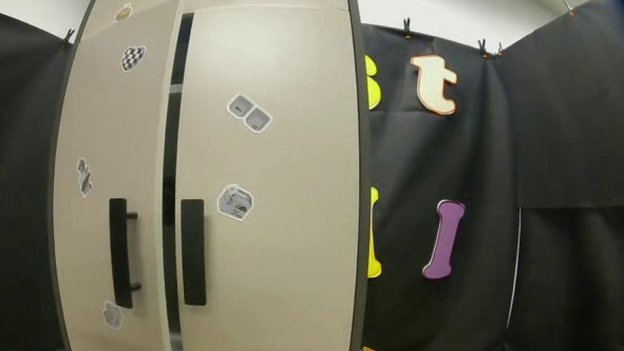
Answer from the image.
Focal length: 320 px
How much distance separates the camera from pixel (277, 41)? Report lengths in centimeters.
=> about 41.5 centimeters
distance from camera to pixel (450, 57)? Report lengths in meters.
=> about 1.084 meters
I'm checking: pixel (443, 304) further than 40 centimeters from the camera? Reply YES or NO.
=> YES
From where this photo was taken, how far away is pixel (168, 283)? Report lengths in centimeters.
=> about 36.8 centimeters
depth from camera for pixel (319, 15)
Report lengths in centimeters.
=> about 42.7 centimeters
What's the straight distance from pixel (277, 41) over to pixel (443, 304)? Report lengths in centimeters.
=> about 103.1 centimeters
